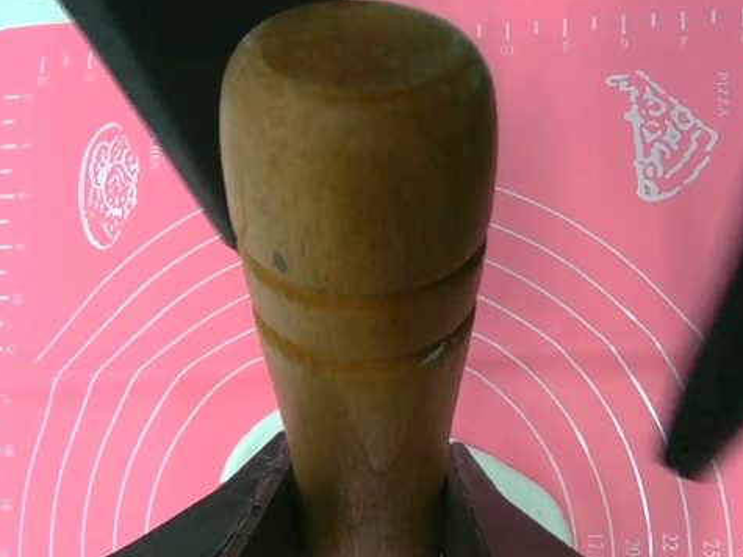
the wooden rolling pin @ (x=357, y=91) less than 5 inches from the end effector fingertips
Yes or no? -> Yes.
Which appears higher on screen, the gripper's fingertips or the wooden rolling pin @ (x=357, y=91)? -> The wooden rolling pin @ (x=357, y=91).
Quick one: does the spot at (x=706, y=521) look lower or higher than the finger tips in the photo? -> Lower.
